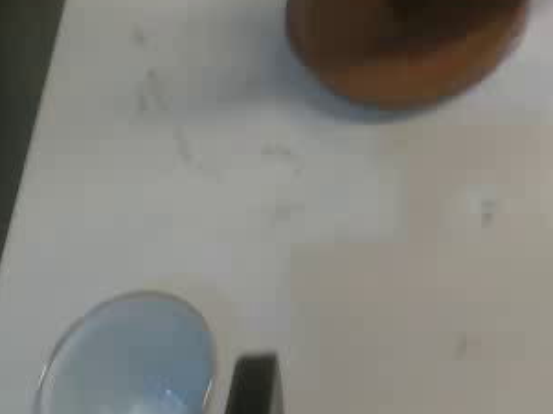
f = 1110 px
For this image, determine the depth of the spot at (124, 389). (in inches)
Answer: 21.8 inches
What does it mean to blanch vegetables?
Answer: Boil briefly, then cool in ice water
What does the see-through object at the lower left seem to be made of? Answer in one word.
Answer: Glass
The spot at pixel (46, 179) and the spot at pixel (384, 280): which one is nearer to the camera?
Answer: the spot at pixel (384, 280)
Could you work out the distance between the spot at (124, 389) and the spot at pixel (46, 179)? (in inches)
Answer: 7.2 inches
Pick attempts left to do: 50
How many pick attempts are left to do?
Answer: There are 50 pick attempts left to do.
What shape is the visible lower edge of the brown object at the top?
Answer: Rounded, like a curve
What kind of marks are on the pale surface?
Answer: Faint grey smudges
